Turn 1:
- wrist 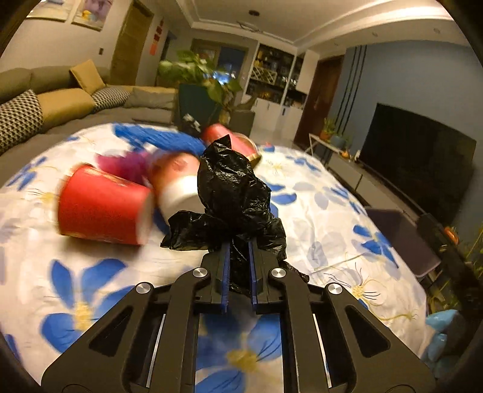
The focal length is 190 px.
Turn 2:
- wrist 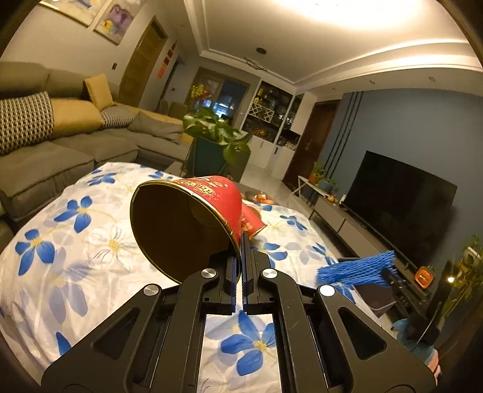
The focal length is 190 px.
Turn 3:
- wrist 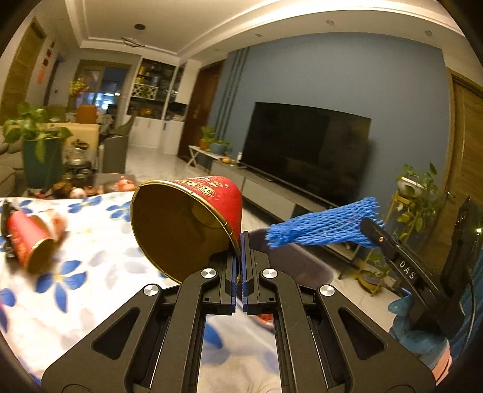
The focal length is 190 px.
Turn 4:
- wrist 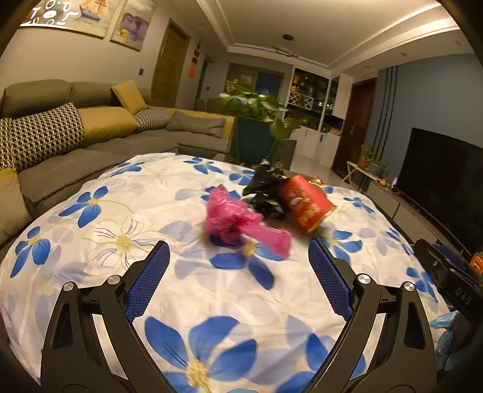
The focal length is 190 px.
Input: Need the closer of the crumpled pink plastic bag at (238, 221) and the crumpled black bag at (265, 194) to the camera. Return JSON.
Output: {"answer": "crumpled pink plastic bag"}
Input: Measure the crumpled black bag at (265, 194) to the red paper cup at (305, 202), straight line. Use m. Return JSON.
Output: {"answer_m": 0.07}
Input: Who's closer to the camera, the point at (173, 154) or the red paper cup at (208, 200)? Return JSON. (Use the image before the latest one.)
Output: {"answer": "red paper cup at (208, 200)"}
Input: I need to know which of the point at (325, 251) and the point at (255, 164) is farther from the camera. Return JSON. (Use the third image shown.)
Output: {"answer": "point at (255, 164)"}
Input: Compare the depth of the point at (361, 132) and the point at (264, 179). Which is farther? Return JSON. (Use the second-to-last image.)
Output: {"answer": "point at (264, 179)"}
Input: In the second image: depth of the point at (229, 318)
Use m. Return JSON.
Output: {"answer_m": 0.21}
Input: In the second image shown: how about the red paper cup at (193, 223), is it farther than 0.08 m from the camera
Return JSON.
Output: {"answer": true}
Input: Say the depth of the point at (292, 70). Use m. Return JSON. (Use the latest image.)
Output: {"answer_m": 3.95}
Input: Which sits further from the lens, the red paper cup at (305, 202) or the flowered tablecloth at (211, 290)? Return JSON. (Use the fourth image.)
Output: {"answer": "red paper cup"}
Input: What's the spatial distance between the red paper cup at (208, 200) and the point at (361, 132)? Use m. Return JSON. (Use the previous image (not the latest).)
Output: {"answer_m": 1.62}
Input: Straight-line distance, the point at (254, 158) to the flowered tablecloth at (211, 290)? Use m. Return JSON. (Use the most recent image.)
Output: {"answer_m": 0.50}
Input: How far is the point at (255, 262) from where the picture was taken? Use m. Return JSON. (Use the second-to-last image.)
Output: {"answer_m": 0.09}
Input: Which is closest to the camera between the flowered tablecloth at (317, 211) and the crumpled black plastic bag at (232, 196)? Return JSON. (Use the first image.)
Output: {"answer": "crumpled black plastic bag"}
